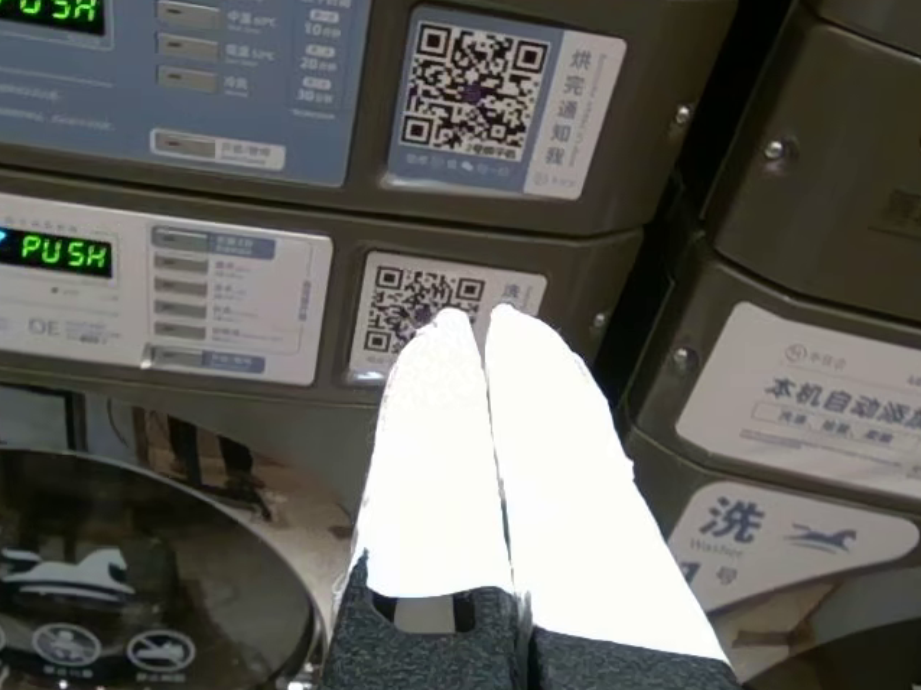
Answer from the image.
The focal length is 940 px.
### How far from the camera would you say the QR sticker at (479, 68) is? Use inches. Answer in JSON.
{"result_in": 17.2}

### Determine the physical width of the QR sticker at (479, 68). Use inches. Answer in JSON.
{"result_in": 2.5}

